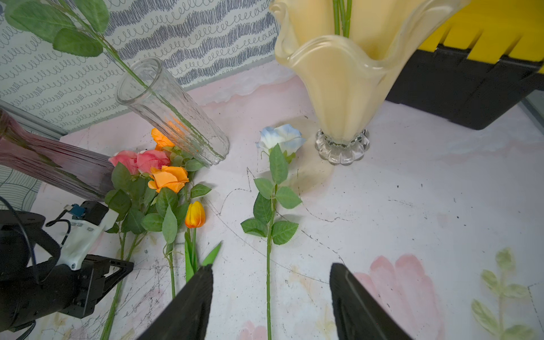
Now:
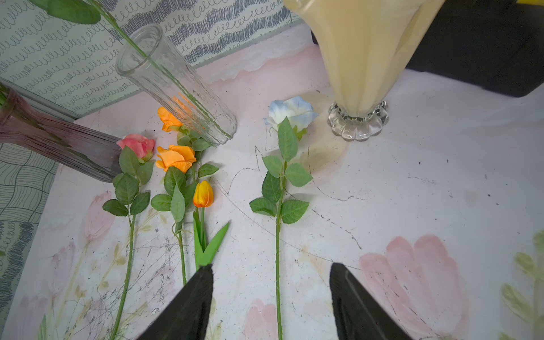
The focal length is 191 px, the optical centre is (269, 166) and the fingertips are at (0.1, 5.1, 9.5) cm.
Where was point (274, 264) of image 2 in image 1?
[264, 285]
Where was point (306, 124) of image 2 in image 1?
[296, 148]
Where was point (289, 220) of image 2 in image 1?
[279, 241]
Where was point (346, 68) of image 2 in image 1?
[330, 106]
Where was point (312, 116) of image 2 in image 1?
[301, 142]
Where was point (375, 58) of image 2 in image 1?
[354, 101]
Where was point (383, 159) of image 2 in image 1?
[366, 183]
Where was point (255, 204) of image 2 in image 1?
[247, 224]
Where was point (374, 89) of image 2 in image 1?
[355, 121]
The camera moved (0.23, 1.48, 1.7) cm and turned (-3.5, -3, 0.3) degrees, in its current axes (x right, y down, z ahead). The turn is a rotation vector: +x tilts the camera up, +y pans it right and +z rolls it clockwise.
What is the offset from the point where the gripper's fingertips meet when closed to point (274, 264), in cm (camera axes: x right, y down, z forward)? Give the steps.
In image 1: (264, 285)
Lens distortion: small
Without the rotation = (264, 285) rotated by (3.5, 3, -0.3) degrees = (275, 269)
Disparity in y = 269 - 264 = 5 px, too small to triangulate
Depth by eye ~ 29.1 cm
Right of the camera ~ 0.7 cm
Down from the camera ~ 14.0 cm
From the fingertips = (right, down, depth) - fingertips = (0.7, 14.0, 29.1) - (0.1, 5.1, 9.5) = (0.6, 8.9, 19.6) cm
Is that point where the fingertips would close? no
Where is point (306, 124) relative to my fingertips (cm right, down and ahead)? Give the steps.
In image 1: (296, 148)
Lens distortion: small, but non-square pixels can throw off triangulation
Depth by eye ~ 30.4 cm
Right of the camera ~ 6.0 cm
Down from the camera ~ -6.2 cm
From the fingertips = (right, down, depth) - fingertips = (6.0, -6.2, 30.4) - (0.1, 5.1, 9.5) = (5.9, -11.3, 20.9) cm
Is that point where the fingertips would close? no
